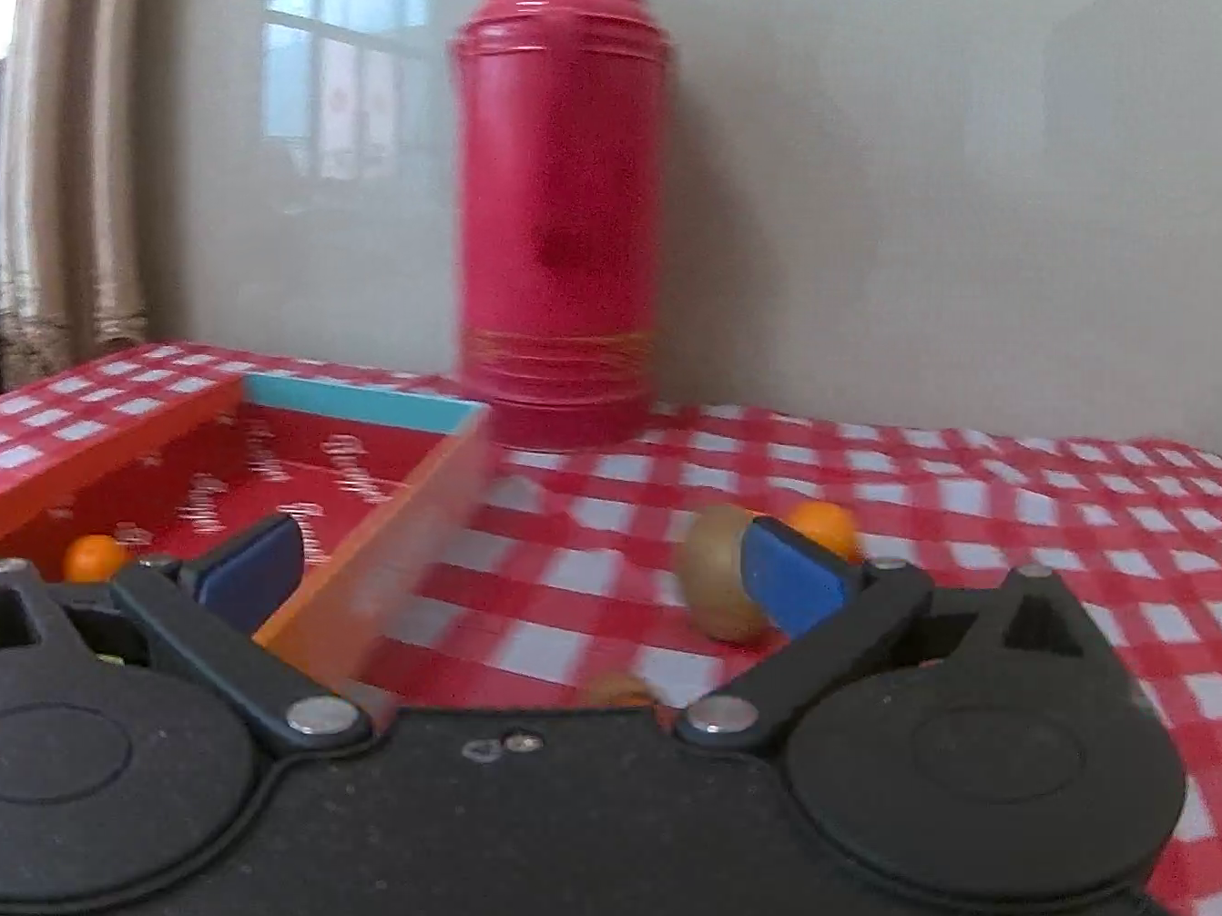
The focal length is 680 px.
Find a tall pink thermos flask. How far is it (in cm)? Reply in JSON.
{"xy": [565, 53], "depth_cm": 35.5}
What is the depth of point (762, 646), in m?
0.255
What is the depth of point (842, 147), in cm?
48.1
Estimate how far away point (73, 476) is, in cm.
27.3
